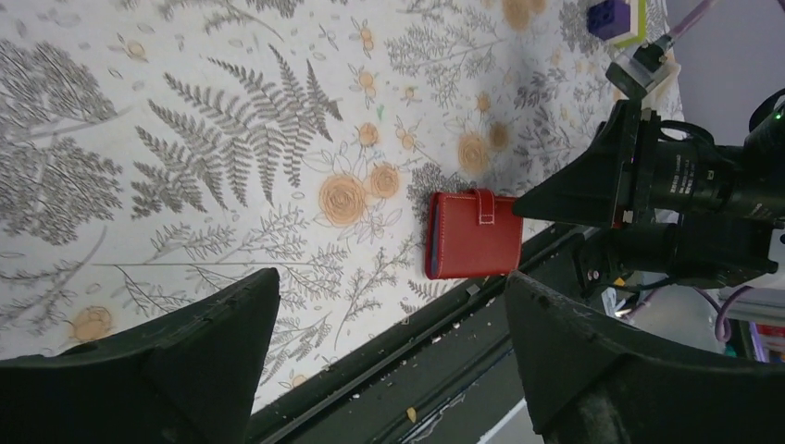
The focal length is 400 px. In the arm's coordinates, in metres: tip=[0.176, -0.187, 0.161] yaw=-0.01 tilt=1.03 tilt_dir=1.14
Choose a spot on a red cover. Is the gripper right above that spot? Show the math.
Red cover: at (475, 228)
Spot straight below the gripper: (266, 257)
Error right in the picture ≈ 0.174 m
Error up in the picture ≈ 0.022 m
Picture right, in the arm's axes = (cos(yaw), sin(yaw)) = (cos(-0.01), sin(-0.01)) = (1.000, -0.010)
Picture up, in the arm's axes = (-sin(yaw), cos(yaw)) = (0.010, 1.000)
Move = error right × picture right + error up × picture up = 0.174 × (1.000, -0.010) + 0.022 × (0.010, 1.000) = (0.174, 0.020) m
New position = tip + move = (0.176, -0.187) + (0.174, 0.020) = (0.350, -0.167) m
Distance to move = √(0.174² + 0.020²) = 0.175 m
Lined up (within 0.02 m)? 0.175 ≥ 0.02, so no
